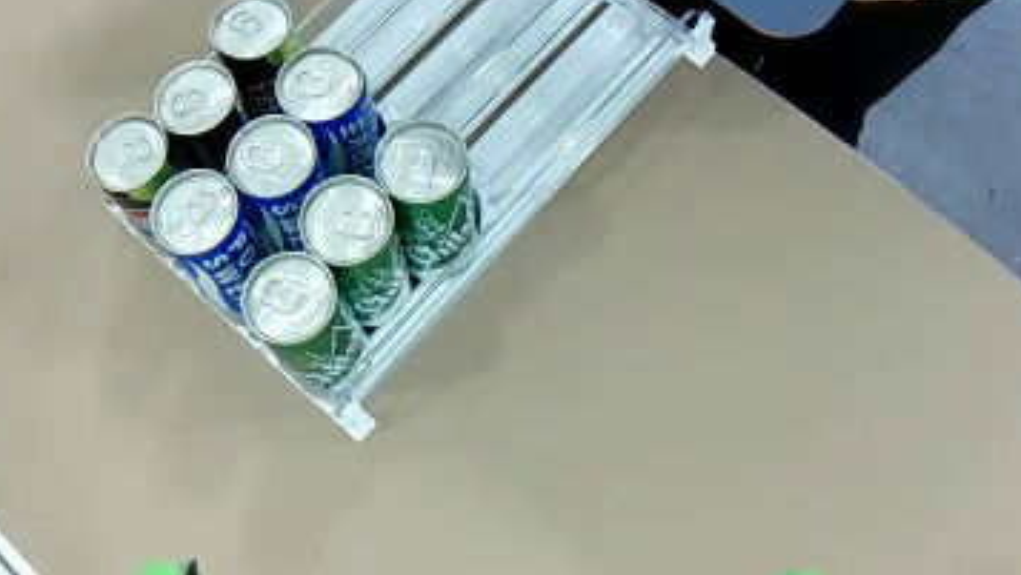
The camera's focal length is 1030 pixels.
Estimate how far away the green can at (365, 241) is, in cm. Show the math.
Physical size: about 4.2 cm
Endpoints: (330, 267), (393, 222)
Size in the image = sqrt((393 - 330)^2 + (267 - 222)^2) = 77 px
Depth = focal length * physical size / size in the image = 1030 * 4.2 / 77 = 56.2 cm
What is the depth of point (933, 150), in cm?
164.1
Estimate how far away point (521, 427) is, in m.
0.652
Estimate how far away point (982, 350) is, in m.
0.645
